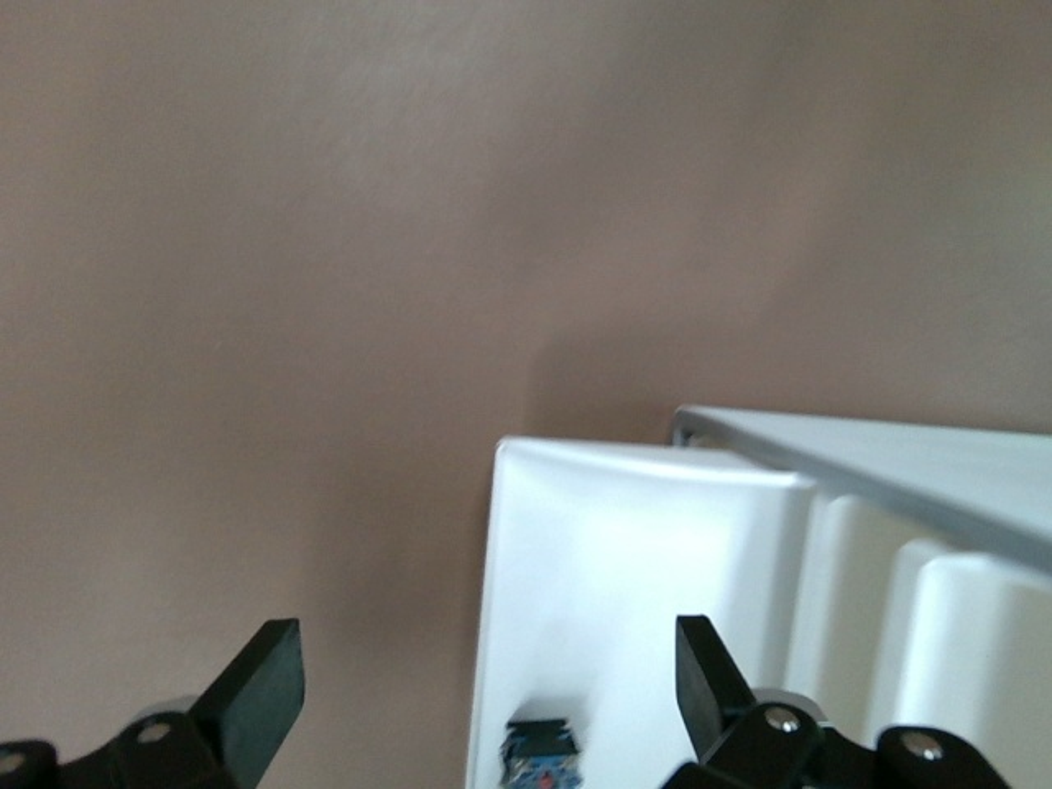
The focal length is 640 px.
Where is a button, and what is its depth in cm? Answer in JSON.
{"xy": [541, 753], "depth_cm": 29.9}
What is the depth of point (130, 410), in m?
0.349
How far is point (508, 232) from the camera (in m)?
0.369
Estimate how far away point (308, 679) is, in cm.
38.7
